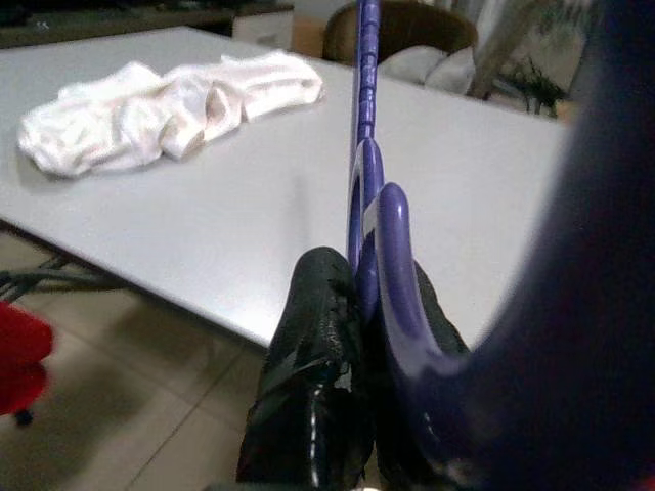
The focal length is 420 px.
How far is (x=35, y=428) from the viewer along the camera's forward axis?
840 millimetres

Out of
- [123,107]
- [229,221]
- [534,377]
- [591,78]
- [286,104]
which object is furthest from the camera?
[286,104]

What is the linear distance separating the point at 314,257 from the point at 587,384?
0.050 meters

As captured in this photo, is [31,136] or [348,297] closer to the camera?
[348,297]

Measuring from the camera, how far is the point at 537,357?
6.9 centimetres

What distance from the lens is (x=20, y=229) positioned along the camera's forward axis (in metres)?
0.317

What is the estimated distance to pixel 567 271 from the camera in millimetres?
73

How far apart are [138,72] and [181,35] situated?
0.395 metres

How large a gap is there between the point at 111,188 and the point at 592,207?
0.378 metres

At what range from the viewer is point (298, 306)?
7.1 centimetres

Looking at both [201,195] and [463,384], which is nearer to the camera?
[463,384]

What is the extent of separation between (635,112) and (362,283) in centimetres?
5.6

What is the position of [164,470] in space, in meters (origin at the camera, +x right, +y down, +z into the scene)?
(-0.309, 0.433, 0.793)

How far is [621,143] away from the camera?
0.232ft

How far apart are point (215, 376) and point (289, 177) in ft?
2.256

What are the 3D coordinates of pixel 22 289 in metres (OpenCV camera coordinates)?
(-0.759, 0.117, 1.037)

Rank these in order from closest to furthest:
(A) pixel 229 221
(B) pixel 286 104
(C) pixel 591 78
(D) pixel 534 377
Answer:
(D) pixel 534 377
(C) pixel 591 78
(A) pixel 229 221
(B) pixel 286 104

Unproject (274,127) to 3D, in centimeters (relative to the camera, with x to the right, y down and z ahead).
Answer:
(-6.4, -14.2, 51.2)

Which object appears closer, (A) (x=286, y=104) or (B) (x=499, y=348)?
(B) (x=499, y=348)

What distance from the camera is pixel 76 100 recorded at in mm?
449

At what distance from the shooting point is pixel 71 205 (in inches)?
13.45

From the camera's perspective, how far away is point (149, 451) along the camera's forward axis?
2.678 ft

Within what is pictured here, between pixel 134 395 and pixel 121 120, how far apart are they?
27.62 inches
